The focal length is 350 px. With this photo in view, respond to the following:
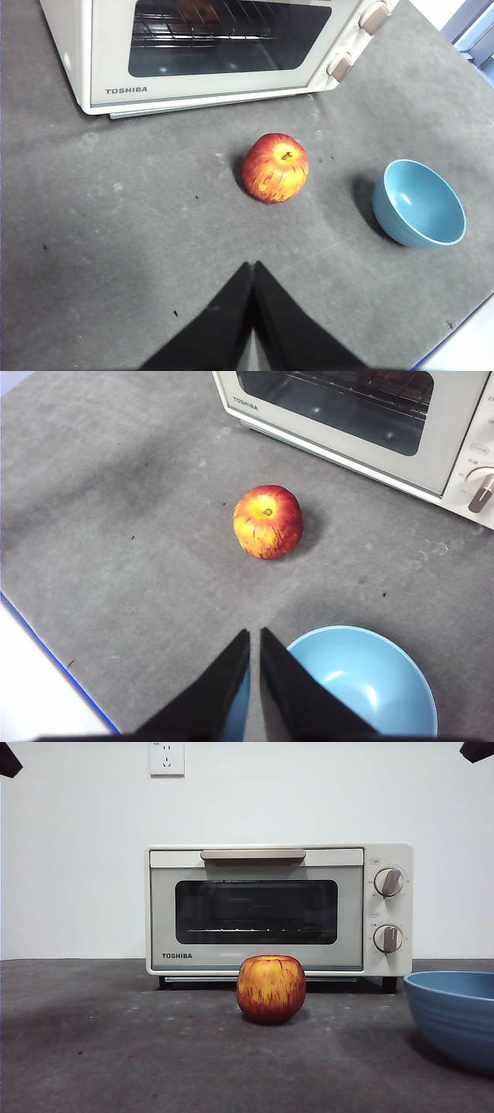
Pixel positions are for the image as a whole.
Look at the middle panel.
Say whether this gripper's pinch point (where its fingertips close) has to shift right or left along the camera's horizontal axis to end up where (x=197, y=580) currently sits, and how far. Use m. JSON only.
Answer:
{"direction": "left", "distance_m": 0.063}

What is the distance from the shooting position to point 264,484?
438mm

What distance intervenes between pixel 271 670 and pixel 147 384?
2.029 ft

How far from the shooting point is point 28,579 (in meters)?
0.44

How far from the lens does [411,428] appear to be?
304 millimetres

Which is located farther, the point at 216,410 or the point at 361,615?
the point at 216,410

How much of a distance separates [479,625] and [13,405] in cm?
80.2

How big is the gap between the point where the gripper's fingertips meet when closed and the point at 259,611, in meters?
0.24

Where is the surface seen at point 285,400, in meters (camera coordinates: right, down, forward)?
(0.036, -0.172, 0.388)

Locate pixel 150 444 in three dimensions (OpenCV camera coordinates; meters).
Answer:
(-0.152, -0.165, 0.516)

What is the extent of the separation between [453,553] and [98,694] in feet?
1.25

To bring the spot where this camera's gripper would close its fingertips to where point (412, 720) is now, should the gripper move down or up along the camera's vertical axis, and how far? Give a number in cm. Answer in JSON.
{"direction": "down", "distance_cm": 9.4}

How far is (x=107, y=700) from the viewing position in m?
0.34

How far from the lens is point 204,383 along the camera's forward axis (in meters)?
0.56

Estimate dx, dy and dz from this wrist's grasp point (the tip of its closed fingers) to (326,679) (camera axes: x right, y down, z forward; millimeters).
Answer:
(65, 81, 189)

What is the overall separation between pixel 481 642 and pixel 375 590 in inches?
3.84

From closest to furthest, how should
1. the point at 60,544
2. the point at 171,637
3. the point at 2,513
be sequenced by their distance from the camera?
the point at 171,637, the point at 60,544, the point at 2,513

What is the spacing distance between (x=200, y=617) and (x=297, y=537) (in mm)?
132

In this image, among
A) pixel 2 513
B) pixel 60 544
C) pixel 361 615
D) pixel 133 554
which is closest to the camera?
pixel 361 615

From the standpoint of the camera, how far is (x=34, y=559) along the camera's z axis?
45.2 cm

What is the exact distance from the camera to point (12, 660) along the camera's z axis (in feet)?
1.27

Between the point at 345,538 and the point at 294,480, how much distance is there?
104 mm

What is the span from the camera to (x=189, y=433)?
1.675 feet

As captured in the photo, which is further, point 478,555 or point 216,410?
point 216,410

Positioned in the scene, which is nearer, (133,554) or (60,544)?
(133,554)

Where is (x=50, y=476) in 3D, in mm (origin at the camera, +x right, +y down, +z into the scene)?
(-304, -118, 524)

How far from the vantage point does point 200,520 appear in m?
0.43
